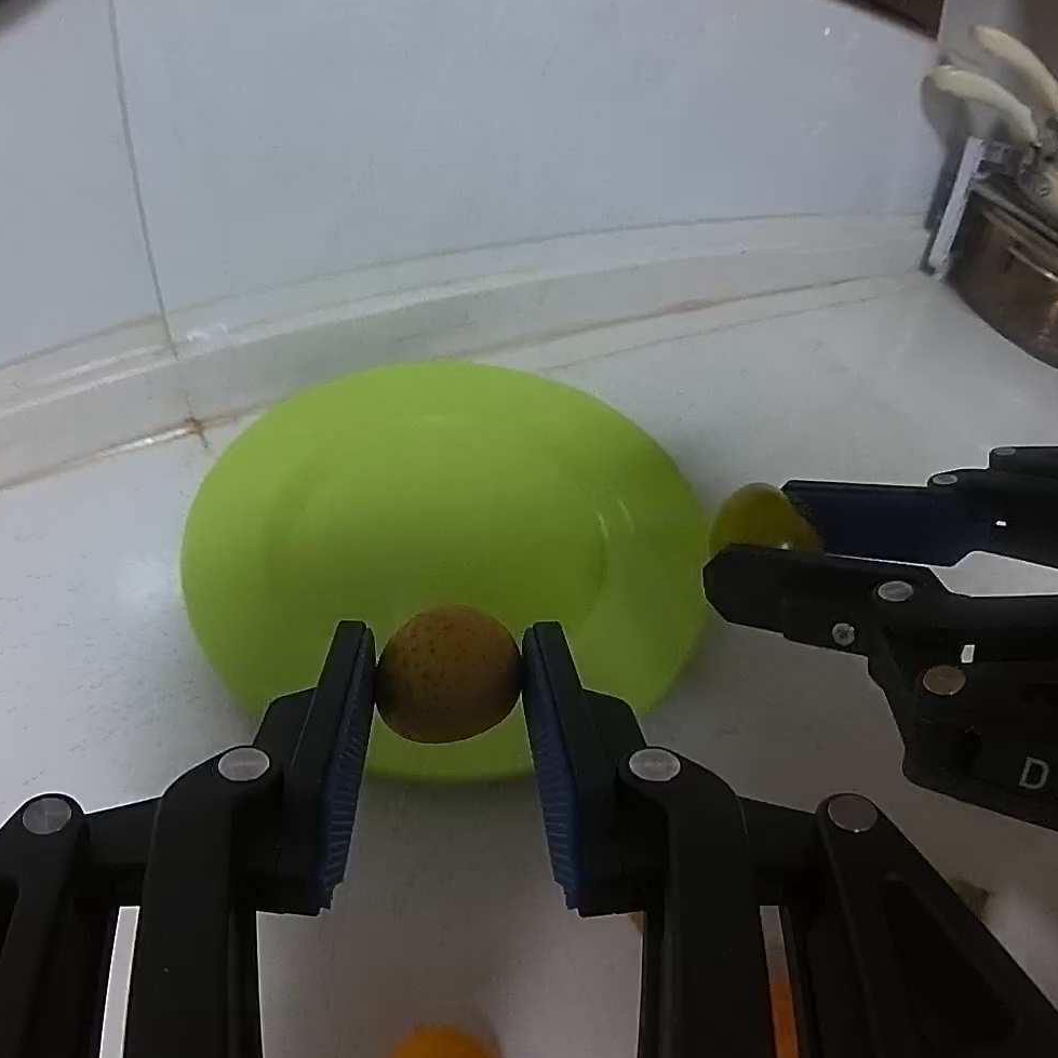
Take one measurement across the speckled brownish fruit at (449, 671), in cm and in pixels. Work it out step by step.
Actual size ≈ 2.5 cm
Endpoints: (449, 604), (449, 744)
Size in pixels = 744 - 604 = 140 px
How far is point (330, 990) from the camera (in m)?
0.155
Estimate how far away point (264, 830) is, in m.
0.069
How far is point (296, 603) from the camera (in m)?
0.253
